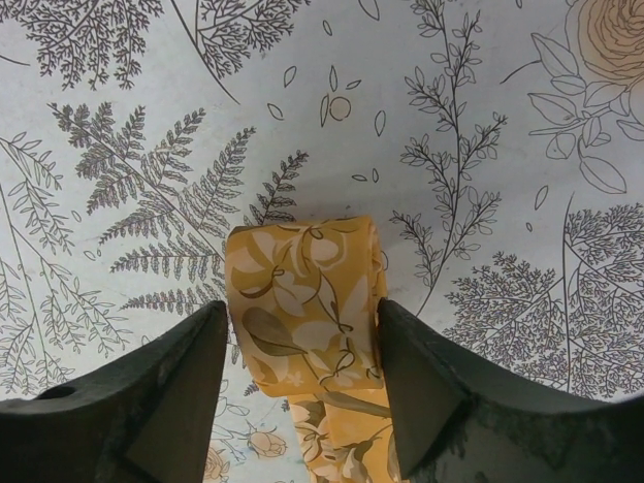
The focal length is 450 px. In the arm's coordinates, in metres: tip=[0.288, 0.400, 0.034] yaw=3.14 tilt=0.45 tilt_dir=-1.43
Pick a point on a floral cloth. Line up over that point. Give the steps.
Floral cloth: at (307, 288)
Where the gripper would land: (301, 307)
Error right in the picture ≈ 0.003 m
Error up in the picture ≈ 0.013 m
Picture right, in the arm's axes = (cos(yaw), sin(yaw)) = (cos(3.14), sin(3.14)) = (-1.000, 0.002)
Picture up, in the arm's axes = (-sin(yaw), cos(yaw)) = (-0.002, -1.000)
Move = error right * picture right + error up * picture up = 0.003 * (-1.000, 0.002) + 0.013 * (-0.002, -1.000) = (-0.003, -0.013) m
Target = tip + move = (0.288, 0.400) + (-0.003, -0.013) = (0.285, 0.387) m
Distance to move = sqrt((-0.003)^2 + (-0.013)^2) = 0.013 m
Lined up before the move (within 0.02 m)? 0.013 < 0.02, so yes
